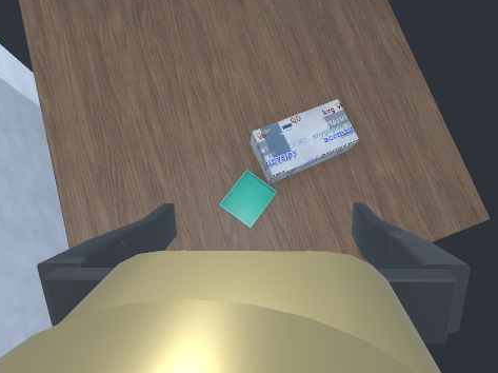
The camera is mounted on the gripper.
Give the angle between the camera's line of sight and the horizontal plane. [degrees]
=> 78 degrees.
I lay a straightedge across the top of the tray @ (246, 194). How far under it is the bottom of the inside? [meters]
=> 0.011 m.
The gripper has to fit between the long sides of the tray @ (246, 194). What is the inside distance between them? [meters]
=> 0.060 m.
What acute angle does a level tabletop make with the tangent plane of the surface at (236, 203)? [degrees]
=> 0 degrees.
